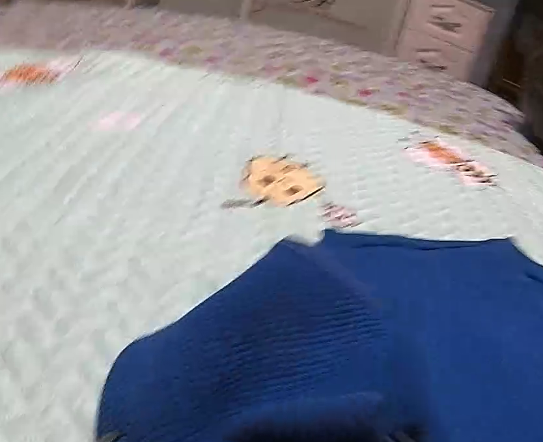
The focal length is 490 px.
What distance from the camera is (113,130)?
1.465 ft

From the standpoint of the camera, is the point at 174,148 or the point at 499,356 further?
the point at 174,148

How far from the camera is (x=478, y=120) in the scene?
2.956 ft

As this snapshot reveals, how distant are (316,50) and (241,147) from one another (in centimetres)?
71.6

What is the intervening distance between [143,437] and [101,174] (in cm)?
26.2

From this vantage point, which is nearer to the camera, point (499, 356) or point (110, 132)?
point (499, 356)

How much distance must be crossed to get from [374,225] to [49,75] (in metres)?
0.46

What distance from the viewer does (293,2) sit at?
2.21m

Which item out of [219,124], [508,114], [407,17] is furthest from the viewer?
[407,17]

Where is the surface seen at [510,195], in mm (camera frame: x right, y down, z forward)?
(291, -41, 550)

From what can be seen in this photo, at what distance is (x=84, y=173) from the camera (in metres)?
0.36

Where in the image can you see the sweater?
[252, 369]

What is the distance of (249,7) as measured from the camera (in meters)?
2.24

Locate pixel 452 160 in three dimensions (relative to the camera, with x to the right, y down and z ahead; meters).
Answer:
(0.233, -0.086, 0.602)

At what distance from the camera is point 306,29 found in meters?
2.27

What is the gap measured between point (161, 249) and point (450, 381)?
0.19 meters

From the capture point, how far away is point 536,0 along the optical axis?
2.57 metres

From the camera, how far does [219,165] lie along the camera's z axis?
0.42 meters
